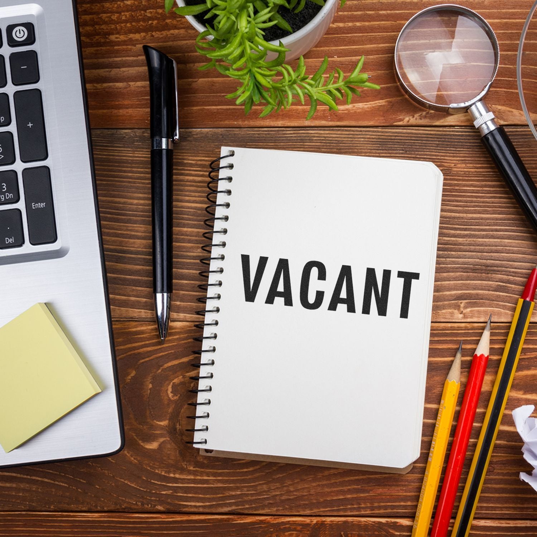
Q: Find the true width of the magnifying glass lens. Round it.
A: Around 5 centimetres
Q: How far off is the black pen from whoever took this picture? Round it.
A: Around 35 centimetres
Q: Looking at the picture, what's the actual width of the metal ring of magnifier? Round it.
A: Around 5 centimetres
